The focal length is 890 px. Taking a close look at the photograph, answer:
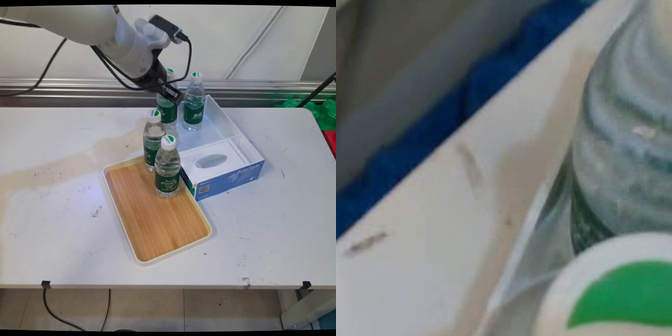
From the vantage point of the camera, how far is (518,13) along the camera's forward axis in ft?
2.142

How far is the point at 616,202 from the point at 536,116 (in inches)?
6.32

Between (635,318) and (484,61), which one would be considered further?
(484,61)

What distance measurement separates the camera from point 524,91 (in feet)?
1.328

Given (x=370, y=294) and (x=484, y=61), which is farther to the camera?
(x=484, y=61)

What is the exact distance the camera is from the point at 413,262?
371mm

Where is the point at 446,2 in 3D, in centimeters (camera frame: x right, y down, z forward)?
(-3.6, -10.4, 57.0)

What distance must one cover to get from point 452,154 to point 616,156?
0.168m

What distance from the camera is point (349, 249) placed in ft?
1.232

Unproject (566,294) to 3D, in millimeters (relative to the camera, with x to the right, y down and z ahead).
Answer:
(10, 21, 146)

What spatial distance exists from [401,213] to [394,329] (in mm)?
52

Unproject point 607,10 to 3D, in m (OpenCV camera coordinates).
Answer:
(0.046, -0.071, 0.421)

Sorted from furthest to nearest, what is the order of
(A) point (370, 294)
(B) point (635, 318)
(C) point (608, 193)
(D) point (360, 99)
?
(D) point (360, 99), (A) point (370, 294), (C) point (608, 193), (B) point (635, 318)

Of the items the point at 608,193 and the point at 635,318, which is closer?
the point at 635,318

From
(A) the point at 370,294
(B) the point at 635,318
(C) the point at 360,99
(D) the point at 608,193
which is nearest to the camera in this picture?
(B) the point at 635,318

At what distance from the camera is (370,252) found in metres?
0.375

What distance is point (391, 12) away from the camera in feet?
1.725

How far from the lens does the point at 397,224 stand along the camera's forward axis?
1.247 ft

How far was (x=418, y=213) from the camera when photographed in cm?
38.2

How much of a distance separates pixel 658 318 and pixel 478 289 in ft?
0.731

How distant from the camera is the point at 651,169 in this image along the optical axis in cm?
22.9

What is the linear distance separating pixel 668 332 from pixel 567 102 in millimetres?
264

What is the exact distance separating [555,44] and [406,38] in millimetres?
167
